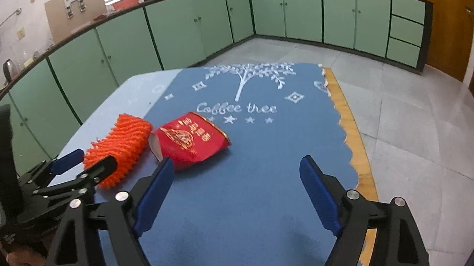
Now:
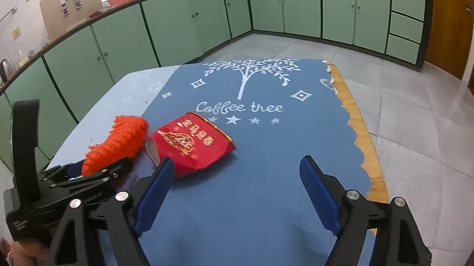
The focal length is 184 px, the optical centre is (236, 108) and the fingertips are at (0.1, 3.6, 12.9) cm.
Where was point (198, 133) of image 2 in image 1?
[197, 130]
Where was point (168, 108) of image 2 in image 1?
[170, 108]
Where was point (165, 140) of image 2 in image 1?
[167, 136]
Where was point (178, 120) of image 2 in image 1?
[179, 119]
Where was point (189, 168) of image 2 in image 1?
[188, 161]
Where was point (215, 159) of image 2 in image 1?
[211, 153]
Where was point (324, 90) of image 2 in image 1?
[317, 92]
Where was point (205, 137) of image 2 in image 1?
[203, 134]
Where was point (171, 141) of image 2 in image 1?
[172, 137]
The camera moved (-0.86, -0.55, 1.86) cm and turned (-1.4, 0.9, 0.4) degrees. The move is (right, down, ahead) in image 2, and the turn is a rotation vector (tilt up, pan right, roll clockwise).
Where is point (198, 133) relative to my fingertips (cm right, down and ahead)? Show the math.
Match in image 1: (197, 130)
Lens distortion: small
With the camera's turn undone = (197, 130) rotated by (1.4, -0.9, -0.4) degrees = (194, 126)
Disparity in y = 126 − 133 = -7 px, too small to triangulate
Depth ≈ 20.5 cm
Right of the camera ≈ -4.4 cm
Down from the camera ≈ 2.8 cm
Offset = (right, down, depth) − fingertips = (-4.4, 2.8, 20.5) − (0.1, 3.6, 12.9) = (-4.5, -0.8, 7.6) cm
Between the fingers? no
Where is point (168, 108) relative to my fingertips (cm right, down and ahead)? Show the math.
Match in image 1: (170, 108)
Lens distortion: small
With the camera's turn undone = (170, 108) rotated by (1.4, -0.9, -0.4) degrees = (167, 104)
Disparity in y = 104 − 108 = -4 px, too small to triangulate
Depth ≈ 29.0 cm
Right of the camera ≈ -11.2 cm
Down from the camera ≈ -0.1 cm
Offset = (right, down, depth) − fingertips = (-11.2, -0.1, 29.0) − (0.1, 3.6, 12.9) = (-11.3, -3.7, 16.1) cm
Between the fingers? no
